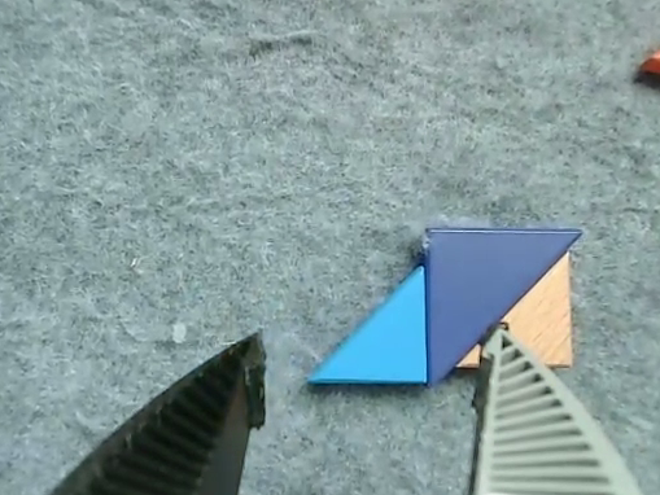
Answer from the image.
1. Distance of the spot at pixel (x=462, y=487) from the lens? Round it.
18 centimeters.
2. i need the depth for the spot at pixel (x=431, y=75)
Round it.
19 centimeters.
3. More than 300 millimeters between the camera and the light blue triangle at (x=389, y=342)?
No.
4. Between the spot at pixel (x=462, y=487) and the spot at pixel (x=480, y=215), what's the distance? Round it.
8 centimeters.
